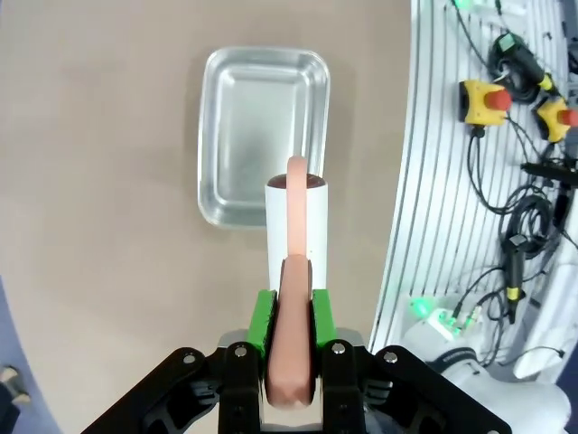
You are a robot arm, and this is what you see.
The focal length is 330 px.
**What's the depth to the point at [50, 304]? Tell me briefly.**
The estimated depth of the point at [50, 304] from the camera is 396 mm.

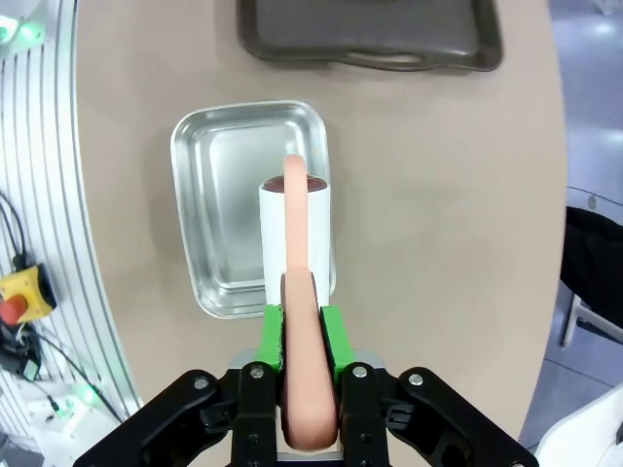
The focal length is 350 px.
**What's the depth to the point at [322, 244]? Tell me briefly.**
The estimated depth of the point at [322, 244] from the camera is 198 mm.

